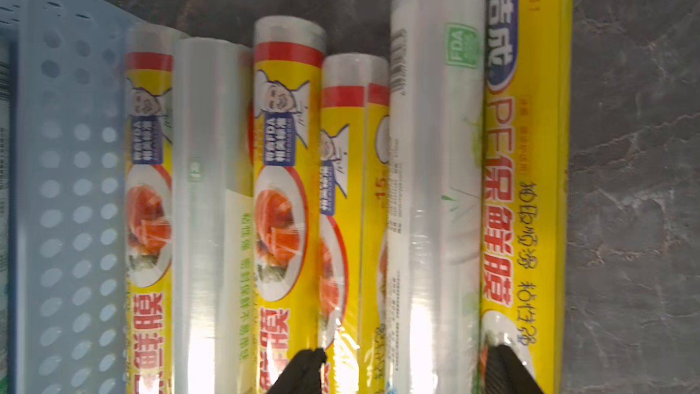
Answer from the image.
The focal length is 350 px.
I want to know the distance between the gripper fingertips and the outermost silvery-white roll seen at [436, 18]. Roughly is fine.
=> 5 in.
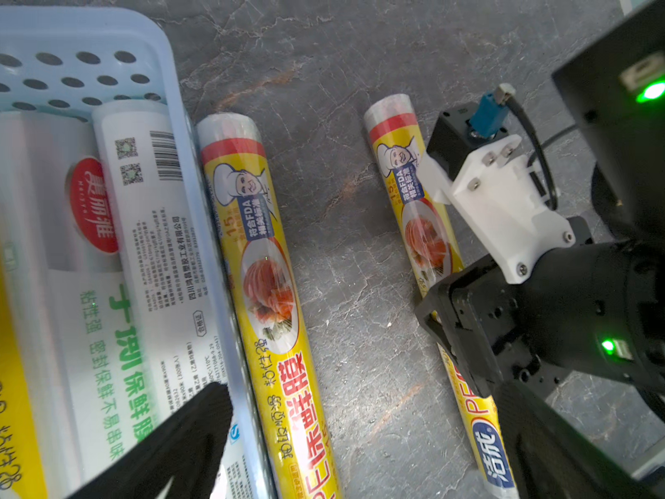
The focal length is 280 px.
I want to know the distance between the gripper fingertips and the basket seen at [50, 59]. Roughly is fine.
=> 8 in.
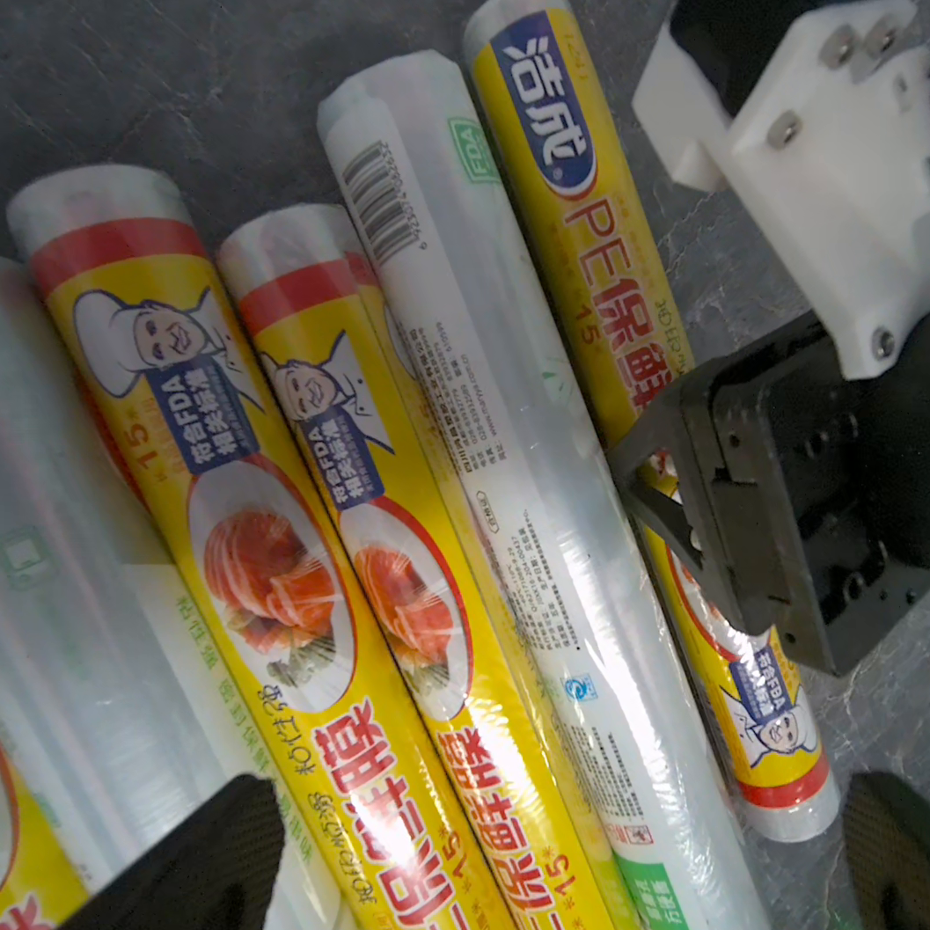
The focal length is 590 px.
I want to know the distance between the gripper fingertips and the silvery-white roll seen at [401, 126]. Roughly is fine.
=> 6 in.
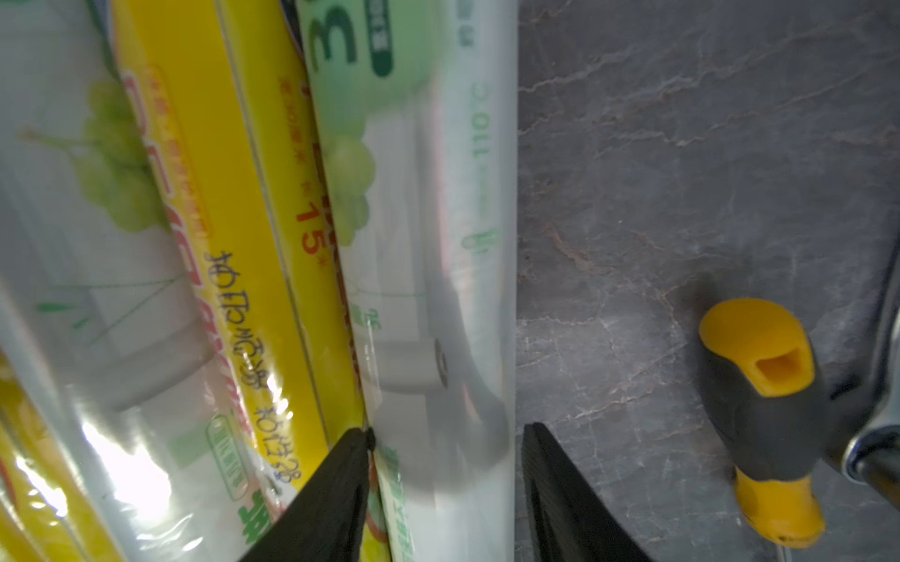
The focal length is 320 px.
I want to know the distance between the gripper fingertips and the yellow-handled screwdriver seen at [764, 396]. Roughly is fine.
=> 4 in.
